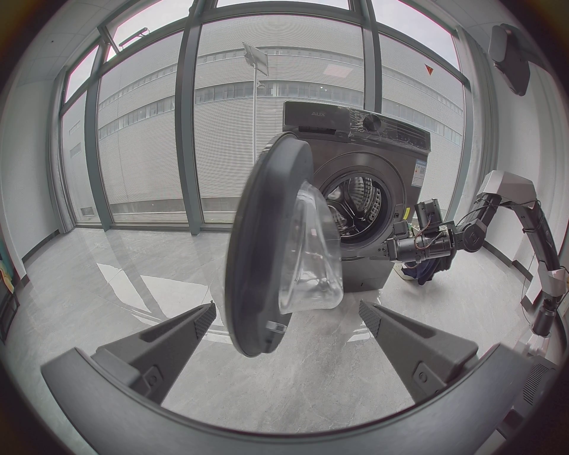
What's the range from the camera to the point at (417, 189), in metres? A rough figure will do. 0.51 metres.
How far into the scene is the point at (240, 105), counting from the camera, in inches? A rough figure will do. 39 inches.
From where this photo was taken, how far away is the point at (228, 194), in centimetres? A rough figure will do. 130 centimetres.
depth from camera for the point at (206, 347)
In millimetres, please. 486 millimetres.
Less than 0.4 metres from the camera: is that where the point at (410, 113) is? No.
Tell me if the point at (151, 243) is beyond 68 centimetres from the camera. Yes.
